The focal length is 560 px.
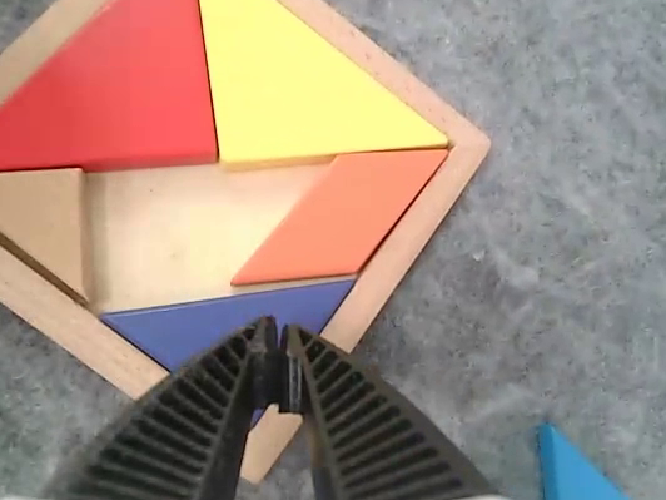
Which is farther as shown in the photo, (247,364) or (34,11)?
(34,11)

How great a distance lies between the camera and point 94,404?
0.481 feet

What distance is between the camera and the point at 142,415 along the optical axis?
0.307ft

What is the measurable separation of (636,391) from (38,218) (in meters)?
0.19

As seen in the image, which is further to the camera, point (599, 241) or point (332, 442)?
point (599, 241)

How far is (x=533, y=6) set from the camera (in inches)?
7.92

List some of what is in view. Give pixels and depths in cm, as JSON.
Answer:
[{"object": "light blue triangle", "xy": [581, 493], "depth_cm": 17.0}, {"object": "plain wooden triangle", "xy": [28, 209], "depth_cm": 14.1}, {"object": "square wooden tray", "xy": [461, 153], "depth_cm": 17.4}, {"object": "orange parallelogram", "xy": [348, 212], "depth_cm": 16.1}, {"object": "dark blue triangle", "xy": [204, 321], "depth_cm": 14.9}, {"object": "red triangle", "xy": [112, 92], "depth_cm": 15.0}]

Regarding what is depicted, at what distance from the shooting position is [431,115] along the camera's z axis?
6.82 inches

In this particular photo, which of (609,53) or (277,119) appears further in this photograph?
(609,53)

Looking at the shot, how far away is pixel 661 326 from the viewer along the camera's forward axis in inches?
7.55

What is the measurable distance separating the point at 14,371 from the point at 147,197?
2.20 inches

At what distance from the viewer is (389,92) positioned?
0.17 metres

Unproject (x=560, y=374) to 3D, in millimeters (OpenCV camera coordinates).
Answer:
(72, 39, 180)

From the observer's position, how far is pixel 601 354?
0.606 ft

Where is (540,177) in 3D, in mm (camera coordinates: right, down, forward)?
(69, -24, 190)

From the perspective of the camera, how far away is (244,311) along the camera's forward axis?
15.2cm

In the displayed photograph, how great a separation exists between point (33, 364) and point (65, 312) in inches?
0.69
